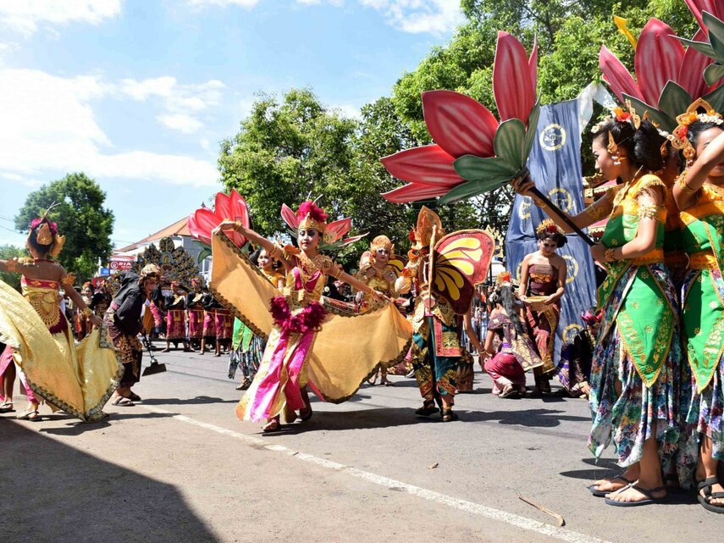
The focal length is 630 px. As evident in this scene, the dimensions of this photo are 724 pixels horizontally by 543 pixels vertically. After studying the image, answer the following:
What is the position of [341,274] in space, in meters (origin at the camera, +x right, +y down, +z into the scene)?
(-0.20, 0.03, 6.09)

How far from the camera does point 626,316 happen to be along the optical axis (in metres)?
3.49

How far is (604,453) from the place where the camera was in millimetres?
4618

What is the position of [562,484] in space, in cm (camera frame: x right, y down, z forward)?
(122, 129, 382)

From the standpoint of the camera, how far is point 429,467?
4.29 metres

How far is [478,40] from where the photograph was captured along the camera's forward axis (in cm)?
2127

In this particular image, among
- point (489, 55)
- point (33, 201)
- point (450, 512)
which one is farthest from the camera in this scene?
point (33, 201)

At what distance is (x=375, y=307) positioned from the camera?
6.68 m

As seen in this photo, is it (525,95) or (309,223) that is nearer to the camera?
(525,95)

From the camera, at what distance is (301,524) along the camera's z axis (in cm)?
315

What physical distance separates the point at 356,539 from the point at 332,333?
353 cm

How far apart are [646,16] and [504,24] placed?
581cm

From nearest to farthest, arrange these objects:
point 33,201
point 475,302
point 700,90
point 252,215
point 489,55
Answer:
point 700,90 < point 475,302 < point 489,55 < point 252,215 < point 33,201

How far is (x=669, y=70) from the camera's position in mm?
4152

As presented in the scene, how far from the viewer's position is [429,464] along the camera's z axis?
437cm

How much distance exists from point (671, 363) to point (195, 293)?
18.5m

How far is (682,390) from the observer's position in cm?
349

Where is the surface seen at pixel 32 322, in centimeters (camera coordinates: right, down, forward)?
(-329, 51, 634)

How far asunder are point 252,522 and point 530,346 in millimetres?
5553

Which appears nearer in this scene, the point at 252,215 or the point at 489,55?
the point at 489,55

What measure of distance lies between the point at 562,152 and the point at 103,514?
9559mm

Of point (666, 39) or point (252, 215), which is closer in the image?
point (666, 39)

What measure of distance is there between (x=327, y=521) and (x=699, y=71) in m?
3.59
